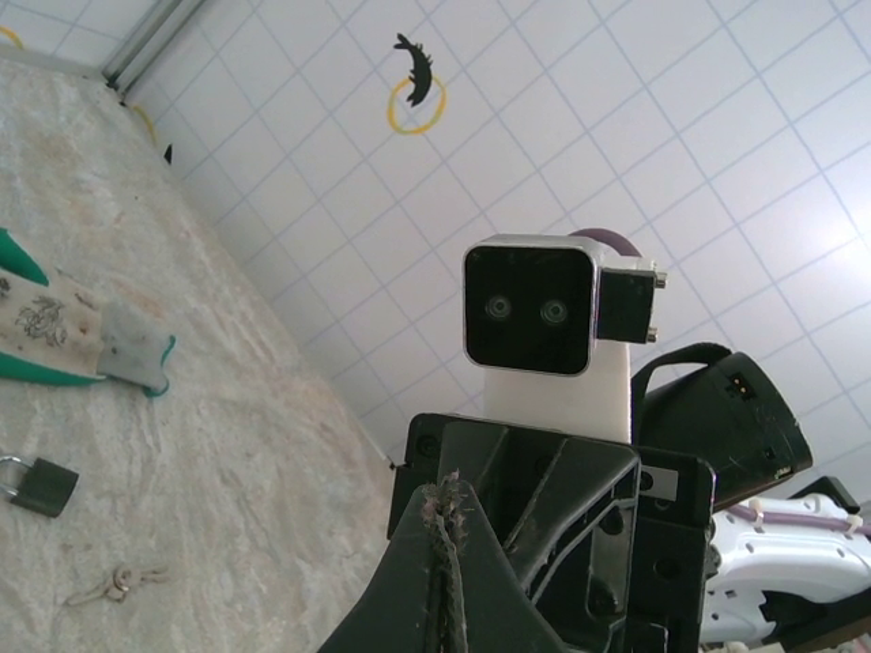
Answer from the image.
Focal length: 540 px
**Question:** If the gripper moves 60 centimetres in the direction it points, is it still short of the green-edged cloth at pixel x=82, y=333, or not?
(A) No (B) Yes
**Answer:** A

**Question:** Estimate how far from the lens the grey padlock at pixel x=34, y=483 is.
(A) 71.8 centimetres (B) 34.1 centimetres
**Answer:** B

**Question:** does the gripper need to shift right to line up with the green-edged cloth at pixel x=82, y=333
(A) Yes (B) No
**Answer:** B

**Question:** how far left or right do the fingers have to go to be in line with the grey padlock at pixel x=34, y=483
(A) 26.0 centimetres to the right (B) 26.0 centimetres to the left
**Answer:** B

